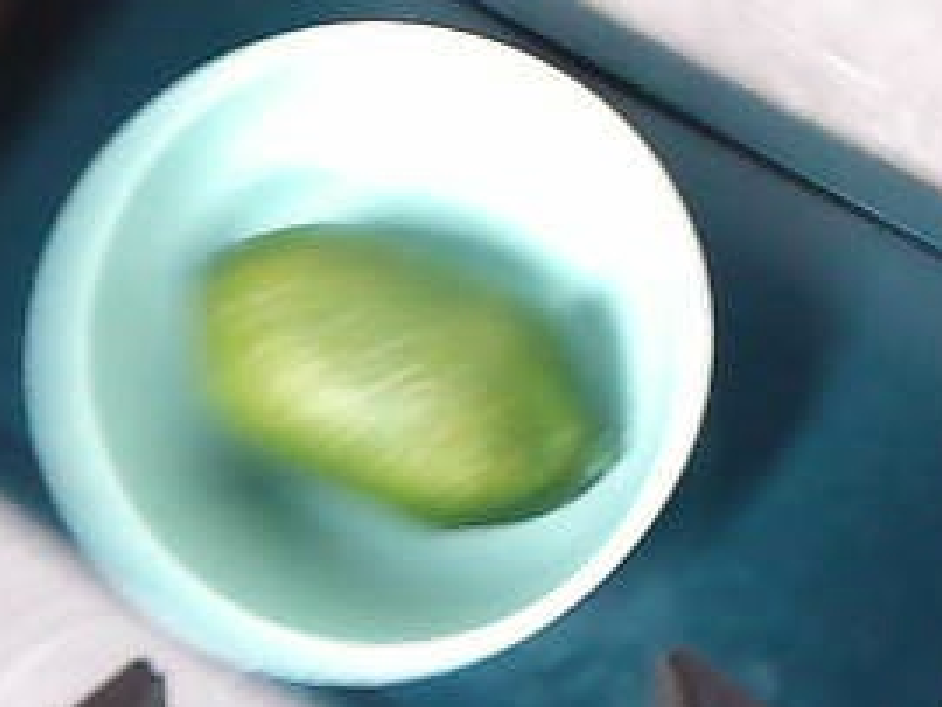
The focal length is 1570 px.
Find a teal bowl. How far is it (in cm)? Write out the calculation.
Pixel: (306, 586)
Edge pixels: (133, 118), (596, 580)
Apparent span = sqrt((596 - 133)^2 + (580 - 118)^2) = 654 px
Real span: about 12.0 cm
Depth = focal length * real span / apparent span = 1570 * 12.0 / 654 = 28.8 cm
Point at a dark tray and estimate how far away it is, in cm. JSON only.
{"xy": [933, 512], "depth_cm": 31.3}
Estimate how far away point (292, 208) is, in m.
0.319
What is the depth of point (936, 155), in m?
0.329
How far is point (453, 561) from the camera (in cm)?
30.7
